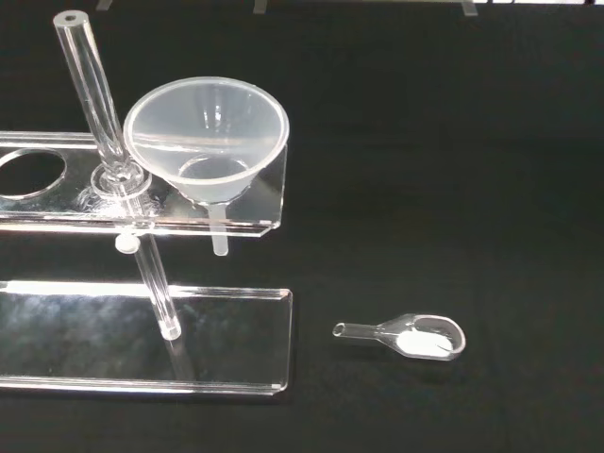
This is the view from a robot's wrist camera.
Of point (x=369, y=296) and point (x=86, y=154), point (x=369, y=296) is lower.
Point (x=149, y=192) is 18 cm above the table.
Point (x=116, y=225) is 18 cm above the table.
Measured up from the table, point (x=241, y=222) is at 18 cm.
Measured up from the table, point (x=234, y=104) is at 22 cm.
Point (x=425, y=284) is 0 cm above the table.
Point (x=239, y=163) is 19 cm above the table.
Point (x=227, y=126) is 20 cm above the table.
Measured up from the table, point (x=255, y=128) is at 21 cm.
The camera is 42 cm above the table.
